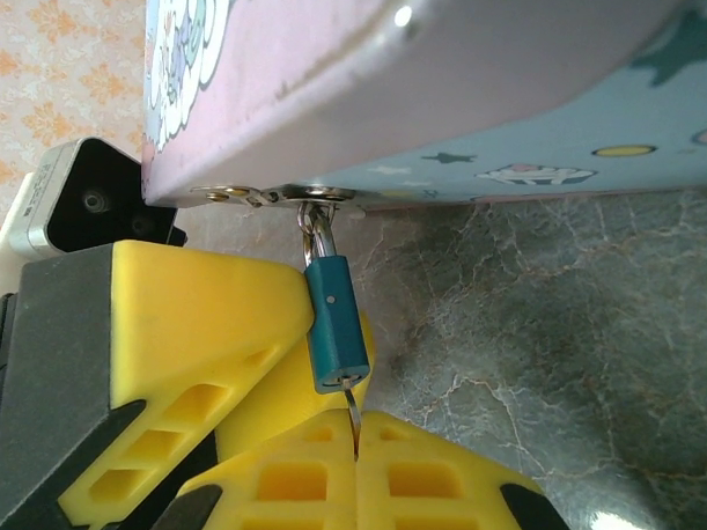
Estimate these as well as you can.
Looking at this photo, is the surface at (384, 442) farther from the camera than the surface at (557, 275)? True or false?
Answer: false
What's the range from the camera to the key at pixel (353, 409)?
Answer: 8.9 centimetres.
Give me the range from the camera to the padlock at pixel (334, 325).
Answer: About 9.3 centimetres from the camera.
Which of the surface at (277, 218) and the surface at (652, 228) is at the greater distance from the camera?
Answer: It would be the surface at (277, 218).
